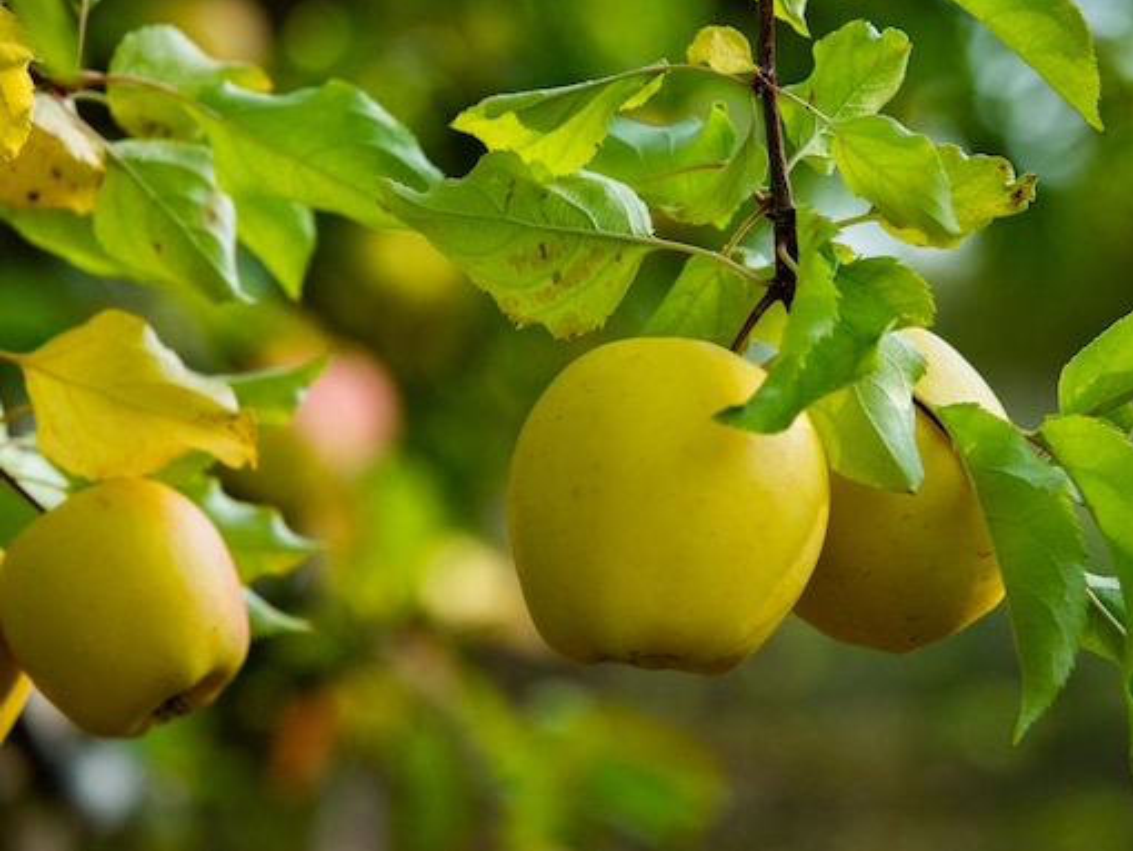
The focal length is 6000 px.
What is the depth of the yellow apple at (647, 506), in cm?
133.5
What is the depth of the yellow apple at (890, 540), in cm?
137.3
